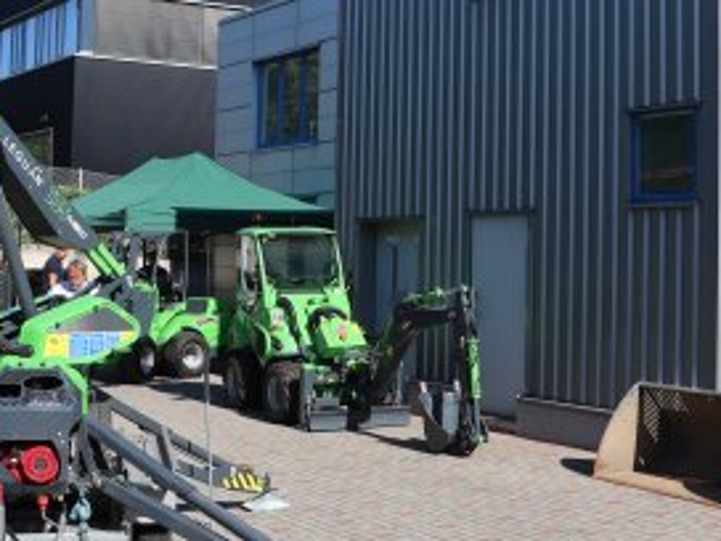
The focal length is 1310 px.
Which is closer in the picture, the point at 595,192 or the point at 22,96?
the point at 595,192

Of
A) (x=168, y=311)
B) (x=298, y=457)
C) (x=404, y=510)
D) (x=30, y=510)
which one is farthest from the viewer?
(x=168, y=311)

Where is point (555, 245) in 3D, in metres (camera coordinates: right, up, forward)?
(2.10, 0.28, 14.18)

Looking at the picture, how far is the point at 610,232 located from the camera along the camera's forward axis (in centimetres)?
1345

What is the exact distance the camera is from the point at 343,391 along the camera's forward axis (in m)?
14.9

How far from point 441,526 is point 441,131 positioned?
740cm

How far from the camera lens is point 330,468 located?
12211mm

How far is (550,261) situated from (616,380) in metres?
1.63

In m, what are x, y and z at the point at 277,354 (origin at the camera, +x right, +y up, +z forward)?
(-0.97, -0.96, 15.46)

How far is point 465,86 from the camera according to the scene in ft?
51.6

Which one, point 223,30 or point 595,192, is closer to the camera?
point 595,192

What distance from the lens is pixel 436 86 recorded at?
16.3 meters

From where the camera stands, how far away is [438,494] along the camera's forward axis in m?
11.0

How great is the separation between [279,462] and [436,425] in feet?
5.20

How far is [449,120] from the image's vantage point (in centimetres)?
1606

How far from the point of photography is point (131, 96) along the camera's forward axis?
37.6m

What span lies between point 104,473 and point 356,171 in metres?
10.6

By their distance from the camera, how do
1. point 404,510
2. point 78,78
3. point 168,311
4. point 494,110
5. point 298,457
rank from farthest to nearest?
point 78,78
point 168,311
point 494,110
point 298,457
point 404,510

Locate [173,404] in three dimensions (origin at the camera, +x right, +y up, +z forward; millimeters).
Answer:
(-2393, -1698, 17061)

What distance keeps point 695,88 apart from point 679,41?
544 mm

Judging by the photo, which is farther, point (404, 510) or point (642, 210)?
point (642, 210)

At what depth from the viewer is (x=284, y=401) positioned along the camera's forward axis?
1507 cm

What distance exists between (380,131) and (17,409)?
10735mm
